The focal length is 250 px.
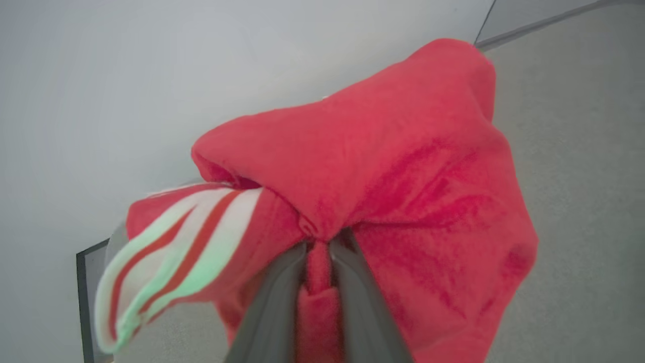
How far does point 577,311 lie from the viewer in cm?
27.0

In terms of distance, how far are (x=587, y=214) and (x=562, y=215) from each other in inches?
1.30

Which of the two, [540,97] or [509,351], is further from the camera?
[540,97]

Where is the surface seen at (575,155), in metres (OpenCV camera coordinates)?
(0.357, -0.028, 0.332)

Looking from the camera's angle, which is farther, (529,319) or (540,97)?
(540,97)

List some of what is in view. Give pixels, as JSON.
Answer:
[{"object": "garment", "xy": [383, 167]}]

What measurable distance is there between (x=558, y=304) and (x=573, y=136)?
0.779 feet

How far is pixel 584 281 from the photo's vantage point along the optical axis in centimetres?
27.8

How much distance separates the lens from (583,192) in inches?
12.26

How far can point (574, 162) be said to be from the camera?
328mm

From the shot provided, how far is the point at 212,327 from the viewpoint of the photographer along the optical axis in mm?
321

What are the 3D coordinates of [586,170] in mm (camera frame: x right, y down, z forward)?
(363, -5, 322)

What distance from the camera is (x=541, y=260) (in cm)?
29.1

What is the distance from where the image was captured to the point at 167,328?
13.04 inches

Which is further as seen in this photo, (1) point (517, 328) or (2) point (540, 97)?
(2) point (540, 97)

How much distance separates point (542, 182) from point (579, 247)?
89mm

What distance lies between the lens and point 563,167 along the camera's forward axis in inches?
12.89
